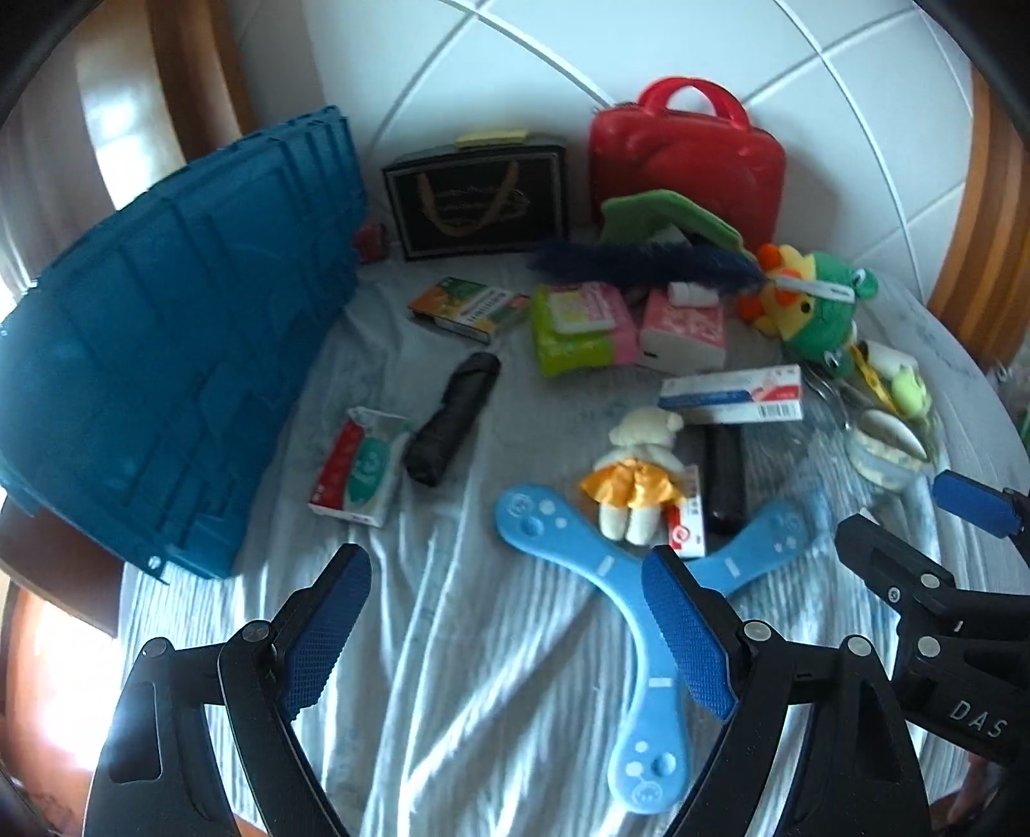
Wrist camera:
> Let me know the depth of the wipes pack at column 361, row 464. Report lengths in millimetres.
331 mm.
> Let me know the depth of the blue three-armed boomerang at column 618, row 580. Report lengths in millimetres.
260 mm.
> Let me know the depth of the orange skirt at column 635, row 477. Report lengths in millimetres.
283 mm.
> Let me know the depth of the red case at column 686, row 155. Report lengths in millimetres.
386 mm.
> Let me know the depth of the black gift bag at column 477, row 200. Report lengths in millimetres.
512 mm.
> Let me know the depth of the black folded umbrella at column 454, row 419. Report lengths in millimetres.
346 mm.
